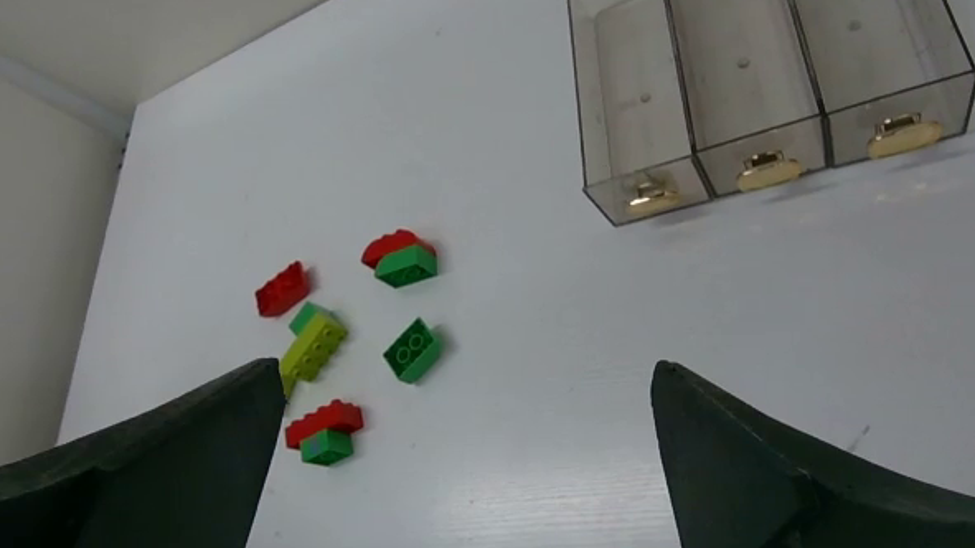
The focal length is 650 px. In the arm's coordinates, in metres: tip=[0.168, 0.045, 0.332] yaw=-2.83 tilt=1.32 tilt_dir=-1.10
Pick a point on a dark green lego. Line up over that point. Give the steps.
Dark green lego: pixel (330, 446)
Where the gripper would land: (745, 498)
Offset right in the image ≈ -0.323 m
Offset up in the image ≈ 0.054 m
Image right, in the arm's axes = (cos(yaw), sin(yaw)) = (cos(-2.83), sin(-2.83)) = (-0.952, -0.307)
Image up, in the arm's axes = (-sin(yaw), cos(yaw)) = (0.307, -0.952)
Move = offset right × image right + offset up × image up = -0.323 × (-0.952, -0.307) + 0.054 × (0.307, -0.952) = (0.324, 0.048) m
Goal = tip + move = (0.168, 0.045) + (0.324, 0.048) = (0.492, 0.093) m
Distance to move = √(0.324² + 0.048²) = 0.328 m
Lined up before the move (within 0.02 m)? 0.328 ≥ 0.02, so no
